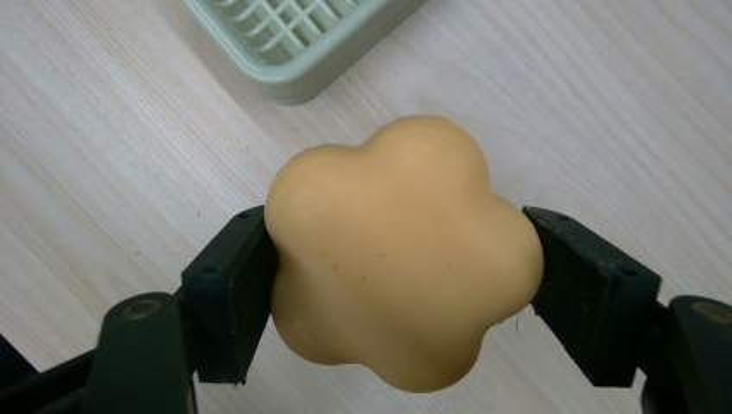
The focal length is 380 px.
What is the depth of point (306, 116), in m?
0.18
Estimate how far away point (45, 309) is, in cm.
19.5
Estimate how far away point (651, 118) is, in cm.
18.1
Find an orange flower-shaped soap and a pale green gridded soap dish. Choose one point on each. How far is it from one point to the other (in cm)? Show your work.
Orange flower-shaped soap: pixel (410, 250), depth ≈ 6.8 cm
Pale green gridded soap dish: pixel (294, 42), depth ≈ 16.6 cm
Difference in the image plane ≈ 9.0 cm
Depth difference = 16.6 - 6.8 = 9.8 cm
Straight-line distance = √(difference in the image plane² + depth difference²) = √(9.0² + 9.8²) = 13.3 cm
